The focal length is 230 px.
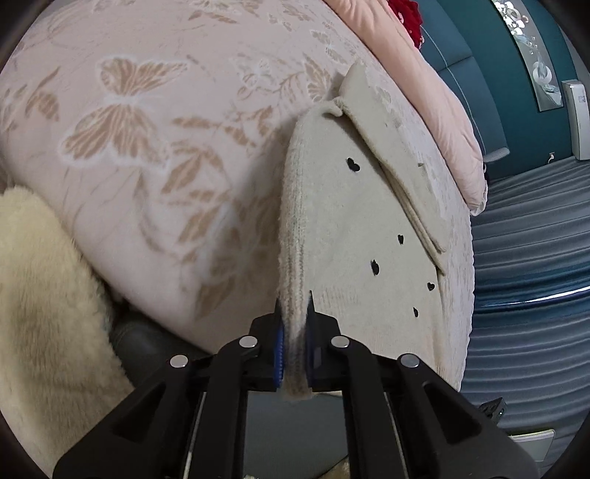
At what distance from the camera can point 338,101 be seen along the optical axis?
0.881 feet

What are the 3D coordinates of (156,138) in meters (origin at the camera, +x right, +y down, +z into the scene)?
(-0.102, -0.075, 0.134)

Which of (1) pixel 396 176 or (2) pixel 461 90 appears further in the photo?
(2) pixel 461 90

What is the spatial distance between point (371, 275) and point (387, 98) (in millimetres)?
574

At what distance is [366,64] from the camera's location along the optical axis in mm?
513

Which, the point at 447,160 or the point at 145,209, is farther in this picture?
the point at 447,160

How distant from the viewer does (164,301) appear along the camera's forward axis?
0.133m

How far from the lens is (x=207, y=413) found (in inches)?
1.74

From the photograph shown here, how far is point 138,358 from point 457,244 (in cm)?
108.0

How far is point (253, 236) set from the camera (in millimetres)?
179

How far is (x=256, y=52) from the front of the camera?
21.8cm

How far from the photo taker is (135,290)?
0.122 meters

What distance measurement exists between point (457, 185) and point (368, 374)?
1.578 metres

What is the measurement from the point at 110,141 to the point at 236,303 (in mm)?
156

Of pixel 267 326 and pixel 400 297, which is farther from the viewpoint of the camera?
pixel 400 297

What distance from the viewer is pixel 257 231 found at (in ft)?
0.598

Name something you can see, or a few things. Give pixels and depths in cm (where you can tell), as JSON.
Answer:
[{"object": "cream knit sweater", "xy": [354, 236], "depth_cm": 24.3}, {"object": "folded sleeve", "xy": [402, 173]}, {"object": "fluffy cream blanket", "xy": [41, 302]}, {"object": "bed", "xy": [155, 155], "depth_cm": 13.2}]

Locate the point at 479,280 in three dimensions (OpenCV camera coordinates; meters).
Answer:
(1.483, 0.334, 1.357)
